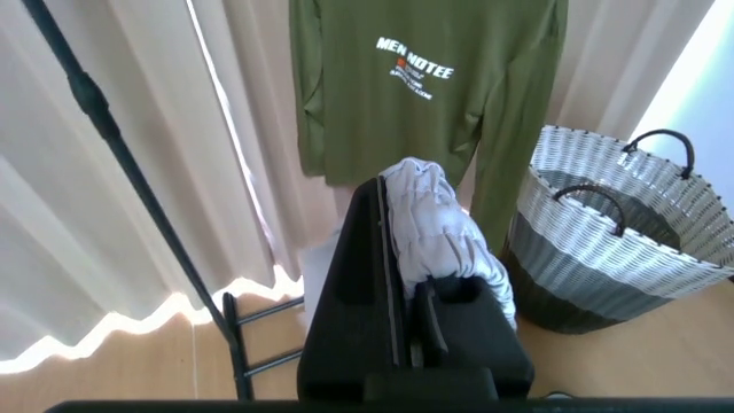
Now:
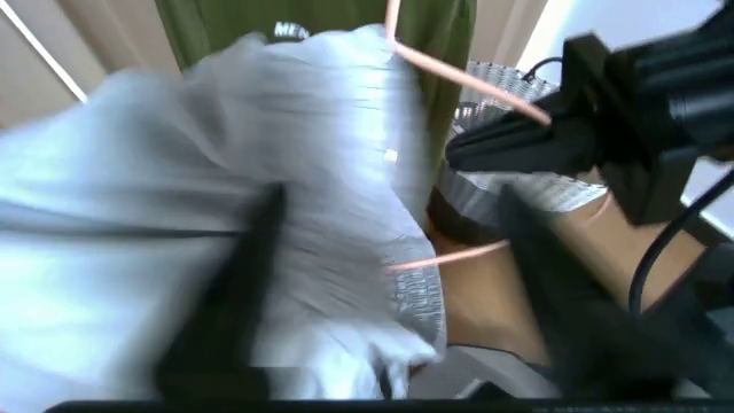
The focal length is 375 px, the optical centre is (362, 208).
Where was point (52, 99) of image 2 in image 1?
[194, 81]
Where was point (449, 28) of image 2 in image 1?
[536, 48]
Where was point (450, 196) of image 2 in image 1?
[526, 260]
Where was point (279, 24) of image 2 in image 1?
[383, 38]
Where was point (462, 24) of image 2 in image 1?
[551, 46]
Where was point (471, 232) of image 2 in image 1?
[544, 308]
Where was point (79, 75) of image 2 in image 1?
[219, 64]
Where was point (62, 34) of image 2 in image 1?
[217, 29]
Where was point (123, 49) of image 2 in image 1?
[256, 50]
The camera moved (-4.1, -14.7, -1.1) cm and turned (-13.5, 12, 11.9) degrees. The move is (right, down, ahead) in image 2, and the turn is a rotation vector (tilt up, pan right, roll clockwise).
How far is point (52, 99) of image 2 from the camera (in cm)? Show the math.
Match in image 1: (194, 81)
Lens distortion: small
Without the rotation = (194, 81) rotated by (13.5, -12, -11.9) degrees = (19, 3)
Disparity in y = 3 − 99 = -96 px
Pixels from centre = 3 − 208 = -205 px
Depth = (focal length × move down − pixels from centre × move ahead) / disparity = (375 × (-14.7) − (-205) × (-1.1)) / (-96) = (-5512.5 − 225.5) / (-96) = -5738 / (-96) = 59.8 cm
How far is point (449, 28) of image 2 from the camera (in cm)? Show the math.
Match in image 1: (536, 48)
Lens distortion: small
Without the rotation = (536, 48) rotated by (13.5, -12, -11.9) degrees = (418, -83)
Disparity in y = -83 − 28 = -111 px
Pixels from centre = -83 − 208 = -291 px
Depth = (focal length × move down − pixels from centre × move ahead) / disparity = (375 × (-14.7) − (-291) × (-1.1)) / (-111) = (-5512.5 − 320.1) / (-111) = -5832.6 / (-111) = 52.5 cm
